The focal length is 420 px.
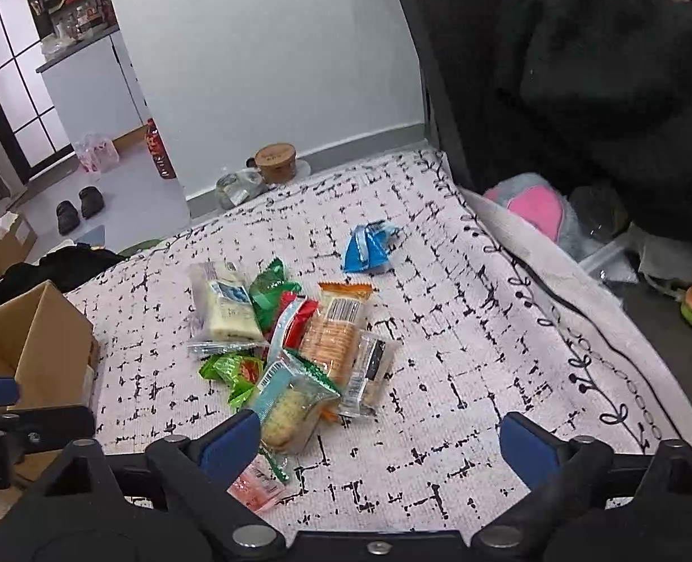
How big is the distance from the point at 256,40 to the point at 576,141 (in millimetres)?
1198

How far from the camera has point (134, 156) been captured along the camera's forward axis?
2116 millimetres

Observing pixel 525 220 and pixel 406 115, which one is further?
pixel 406 115

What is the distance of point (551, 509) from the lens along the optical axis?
0.06 metres

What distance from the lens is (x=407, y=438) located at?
252mm

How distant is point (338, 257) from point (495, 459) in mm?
236

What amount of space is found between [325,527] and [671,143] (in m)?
0.36

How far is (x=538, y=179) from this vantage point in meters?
0.33

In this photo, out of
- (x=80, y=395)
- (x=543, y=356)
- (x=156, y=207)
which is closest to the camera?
(x=543, y=356)

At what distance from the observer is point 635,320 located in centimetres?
30.2

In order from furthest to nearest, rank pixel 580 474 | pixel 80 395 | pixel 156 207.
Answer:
pixel 156 207, pixel 80 395, pixel 580 474

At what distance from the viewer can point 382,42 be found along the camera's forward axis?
127.0 centimetres

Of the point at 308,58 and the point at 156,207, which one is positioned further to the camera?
the point at 156,207

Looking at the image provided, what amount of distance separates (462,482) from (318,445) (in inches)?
3.98

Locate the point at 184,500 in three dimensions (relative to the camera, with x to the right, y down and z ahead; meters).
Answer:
(-0.030, 0.039, 0.064)

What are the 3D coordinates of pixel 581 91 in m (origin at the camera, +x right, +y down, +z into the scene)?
(0.171, -0.146, 0.255)

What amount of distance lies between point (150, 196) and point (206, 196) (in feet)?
1.45

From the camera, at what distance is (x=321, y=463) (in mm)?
260

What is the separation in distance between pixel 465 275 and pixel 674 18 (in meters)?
0.29

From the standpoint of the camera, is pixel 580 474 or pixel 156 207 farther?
pixel 156 207

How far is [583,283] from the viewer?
28.9 centimetres

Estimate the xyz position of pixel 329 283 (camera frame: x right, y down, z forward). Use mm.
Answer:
(-15, 2, 364)

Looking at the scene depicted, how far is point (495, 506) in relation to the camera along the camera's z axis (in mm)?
205
